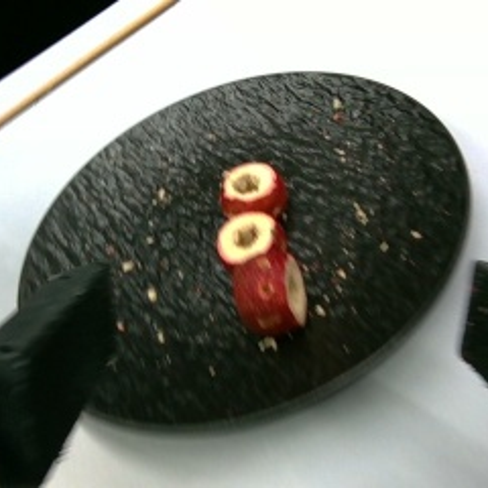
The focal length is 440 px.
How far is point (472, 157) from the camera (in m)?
0.206
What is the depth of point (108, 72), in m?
0.401
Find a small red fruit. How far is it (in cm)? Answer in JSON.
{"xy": [251, 234], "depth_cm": 18.5}
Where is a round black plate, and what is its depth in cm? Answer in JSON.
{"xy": [358, 147], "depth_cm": 21.2}
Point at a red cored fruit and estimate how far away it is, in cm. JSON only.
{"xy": [255, 186], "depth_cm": 20.3}
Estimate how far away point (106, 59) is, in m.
0.420
